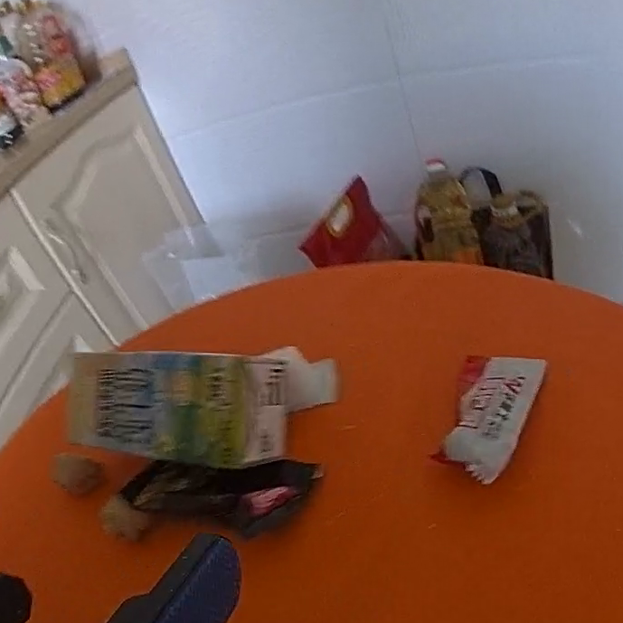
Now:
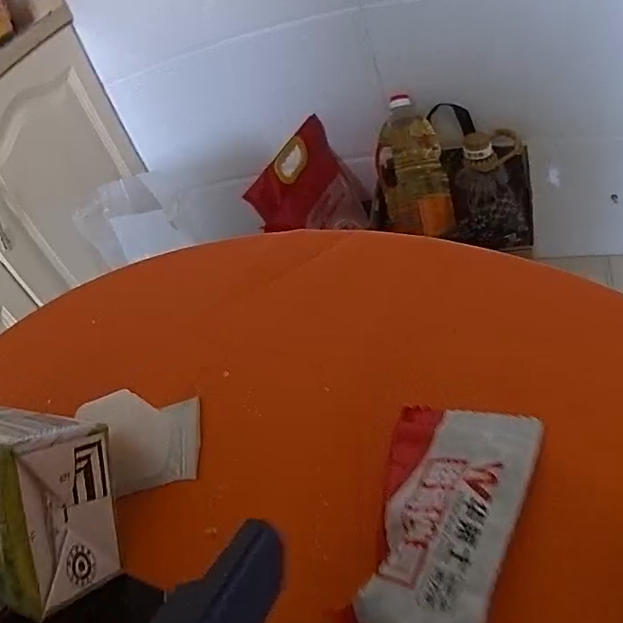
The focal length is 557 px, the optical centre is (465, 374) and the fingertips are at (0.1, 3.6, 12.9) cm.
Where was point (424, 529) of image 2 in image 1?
[483, 403]
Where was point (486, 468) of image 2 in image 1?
[515, 379]
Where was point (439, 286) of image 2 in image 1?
[486, 291]
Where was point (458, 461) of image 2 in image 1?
[500, 377]
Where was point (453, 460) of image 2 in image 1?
[497, 377]
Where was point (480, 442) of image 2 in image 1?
[512, 369]
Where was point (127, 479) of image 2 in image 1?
[293, 400]
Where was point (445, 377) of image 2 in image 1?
[495, 347]
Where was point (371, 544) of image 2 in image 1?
[452, 423]
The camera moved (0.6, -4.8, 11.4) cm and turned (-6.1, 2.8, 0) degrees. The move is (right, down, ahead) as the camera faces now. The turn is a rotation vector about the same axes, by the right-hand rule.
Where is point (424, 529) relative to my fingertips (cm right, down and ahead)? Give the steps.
Same point in image 1: (483, 403)
Lens distortion: small
Without the rotation = (483, 403) rotated by (6.1, -2.8, 0) degrees = (456, 344)
Shift in y = 344 - 529 = -185 px
Pixels from centre = 344 - 374 = -30 px
Depth = (focal length * move down - pixels from centre * move ahead) / shift = (557 * (-4.8) - (-30) * 11.4) / (-185) = (-2673.6 - (-342)) / (-185) = -2331.6 / (-185) = 12.6 cm
Right of the camera = (x - centre x) * depth / focal length = (424 - 465) * 12.6 / 557 = -0.9 cm
Down from the camera = (y - centre y) * depth / focal length = (529 - 374) * 12.6 / 557 = 3.5 cm
From the fingertips = (right, down, depth) - fingertips = (-0.9, 3.5, 12.6) - (0.1, 3.6, 12.9) = (-1.0, -0.1, -0.3) cm
If I closed now, would that point be between the fingertips? yes
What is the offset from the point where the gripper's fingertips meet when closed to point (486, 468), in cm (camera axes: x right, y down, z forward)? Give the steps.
Same point in image 1: (515, 379)
Lens distortion: small
Without the rotation = (515, 379) rotated by (6.1, -2.8, 0) degrees = (488, 320)
Shift in y = 320 - 468 = -148 px
Pixels from centre = 320 - 374 = -54 px
Depth = (focal length * move down - pixels from centre * move ahead) / shift = (557 * (-4.8) - (-54) * 11.4) / (-148) = (-2673.6 - (-615.6)) / (-148) = -2058 / (-148) = 13.9 cm
Right of the camera = (x - centre x) * depth / focal length = (486 - 465) * 13.9 / 557 = 0.5 cm
Down from the camera = (y - centre y) * depth / focal length = (468 - 374) * 13.9 / 557 = 2.3 cm
From the fingertips = (right, down, depth) - fingertips = (0.5, 2.3, 13.9) - (0.1, 3.6, 12.9) = (0.4, -1.3, 1.0) cm
If I closed now, would that point be between the fingertips? maybe
